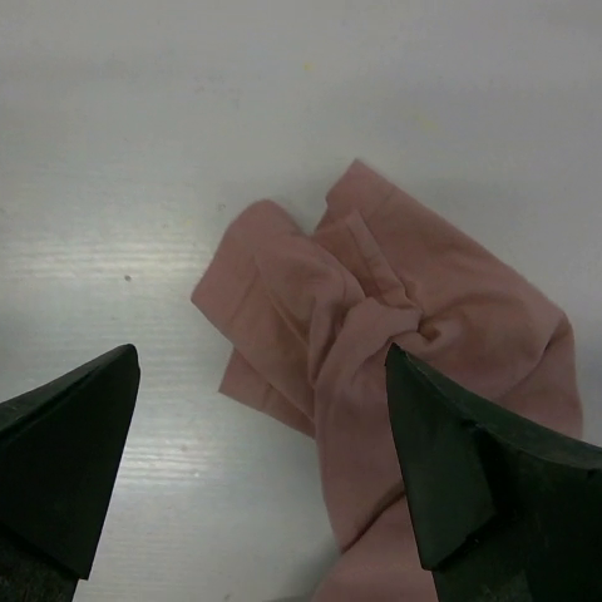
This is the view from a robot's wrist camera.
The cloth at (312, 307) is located 9.0 cm from the end effector's fingertips.
